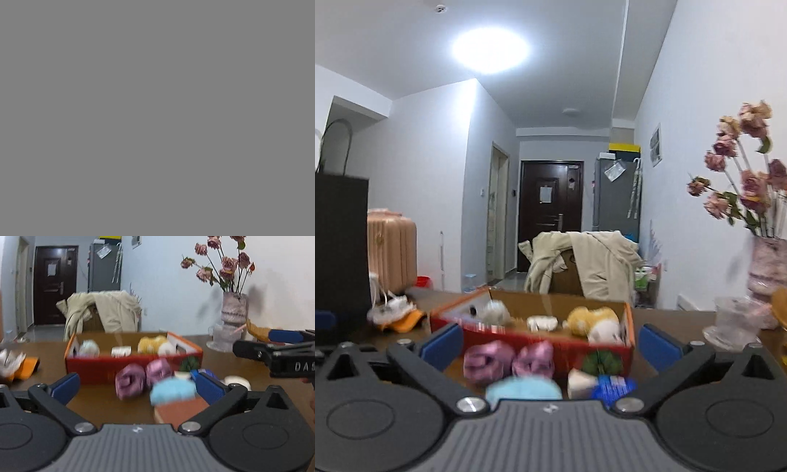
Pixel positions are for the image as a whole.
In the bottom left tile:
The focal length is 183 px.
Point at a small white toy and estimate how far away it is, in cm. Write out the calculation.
Location: (121, 351)
Opposite edges: (111, 352), (131, 350)
Apparent span = sqrt((131 - 111)^2 + (352 - 350)^2) = 20 px
Physical span ≈ 6.4 cm
Distance = focal length * physical span / apparent span = 183 * 6.4 / 20 = 58.6 cm
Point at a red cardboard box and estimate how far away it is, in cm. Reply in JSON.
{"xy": [100, 365], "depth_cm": 37.3}
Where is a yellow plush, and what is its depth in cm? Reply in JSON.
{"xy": [151, 344], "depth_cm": 57.6}
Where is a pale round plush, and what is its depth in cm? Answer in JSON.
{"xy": [89, 348], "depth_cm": 50.4}
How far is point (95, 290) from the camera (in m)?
3.09
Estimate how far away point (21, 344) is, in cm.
62.0
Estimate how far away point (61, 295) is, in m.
4.43
